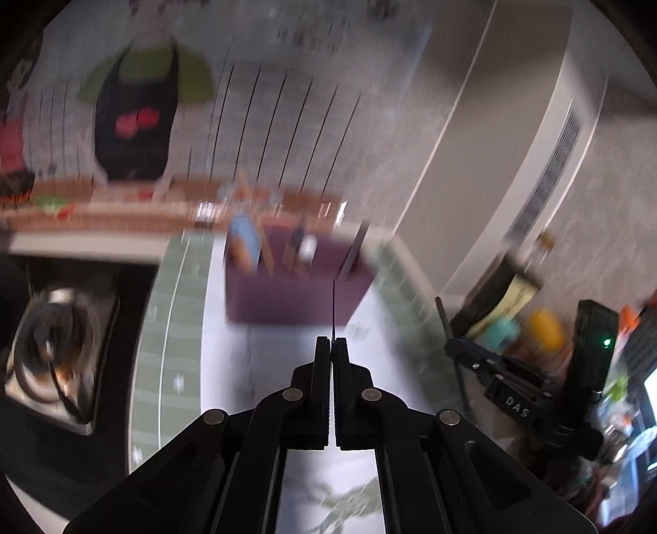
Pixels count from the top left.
Relative to the camera, the spot at pixel <244, 164> sits at a depth of 37 cm.
Measured from the camera, the spot at pixel <408, 372> is 36 cm away.
The segment joining the spot at pixel <531, 225> and the spot at pixel <408, 372> has a length of 34 cm.
A straight line from the spot at pixel <244, 164> to the spot at pixel <460, 270> would be 40 cm long.
The straight-line distance between the spot at pixel <159, 410> and the spot at pixel <476, 153> is 57 cm.
The spot at pixel <389, 357> is at a depth of 37 cm.
From the camera's viewpoint, the closer of the spot at pixel <460, 270> and the spot at pixel <159, 410> is the spot at pixel <159, 410>.
The z-distance from the camera to the spot at pixel <531, 225> is 34 cm.
